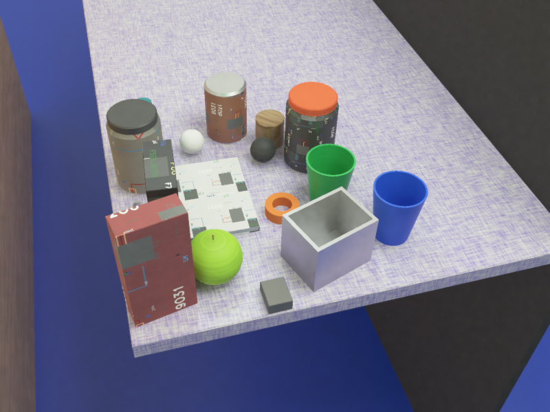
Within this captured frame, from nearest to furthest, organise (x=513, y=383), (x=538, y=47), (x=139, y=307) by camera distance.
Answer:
(x=139, y=307) → (x=538, y=47) → (x=513, y=383)

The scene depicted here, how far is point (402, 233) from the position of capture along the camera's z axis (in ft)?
3.101

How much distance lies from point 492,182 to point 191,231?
0.523 m

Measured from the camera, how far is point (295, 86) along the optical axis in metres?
1.030

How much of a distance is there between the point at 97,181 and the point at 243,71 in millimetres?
1291

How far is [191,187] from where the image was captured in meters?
1.037

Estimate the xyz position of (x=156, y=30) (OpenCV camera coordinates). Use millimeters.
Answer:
(-269, -399, 1420)

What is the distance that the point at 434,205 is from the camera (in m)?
1.036

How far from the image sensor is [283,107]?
1222 mm

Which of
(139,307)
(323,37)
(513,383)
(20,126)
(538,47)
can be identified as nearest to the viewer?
(139,307)

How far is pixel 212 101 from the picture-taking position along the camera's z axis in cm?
107.5

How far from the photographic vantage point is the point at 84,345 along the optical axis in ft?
6.251

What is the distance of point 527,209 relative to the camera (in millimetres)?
1035

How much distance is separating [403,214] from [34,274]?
156.4cm

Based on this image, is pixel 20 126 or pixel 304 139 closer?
pixel 304 139

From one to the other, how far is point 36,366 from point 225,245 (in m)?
1.243

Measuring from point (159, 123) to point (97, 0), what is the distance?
0.697 meters

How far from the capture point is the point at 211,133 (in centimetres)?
112.9

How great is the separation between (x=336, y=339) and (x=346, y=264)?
1087 millimetres

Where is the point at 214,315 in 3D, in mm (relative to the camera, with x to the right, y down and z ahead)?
(-85, 152, 870)

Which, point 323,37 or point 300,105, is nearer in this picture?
point 300,105

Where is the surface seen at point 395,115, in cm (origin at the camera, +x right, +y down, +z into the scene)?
(23.4, -17.6, 121.2)
